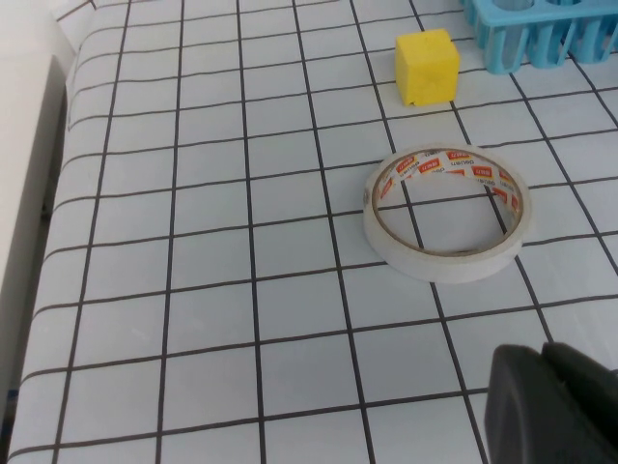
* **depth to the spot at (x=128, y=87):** 0.477 m
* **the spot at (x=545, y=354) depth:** 0.109 m
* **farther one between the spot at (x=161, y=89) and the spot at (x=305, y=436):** the spot at (x=161, y=89)
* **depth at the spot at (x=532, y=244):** 0.343 m
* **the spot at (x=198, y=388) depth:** 0.300 m
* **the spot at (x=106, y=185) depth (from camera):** 0.404 m
